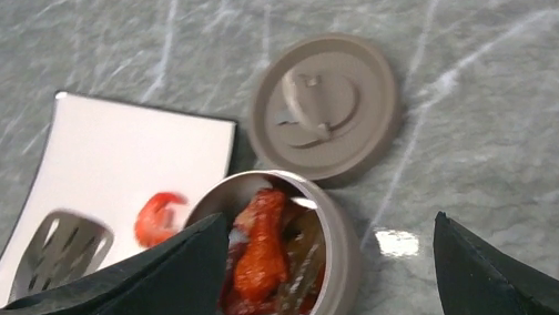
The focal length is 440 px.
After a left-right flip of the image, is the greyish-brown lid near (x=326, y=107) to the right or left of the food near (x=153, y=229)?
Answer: Left
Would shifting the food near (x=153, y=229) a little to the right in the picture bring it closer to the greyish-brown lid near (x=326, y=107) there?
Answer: Yes
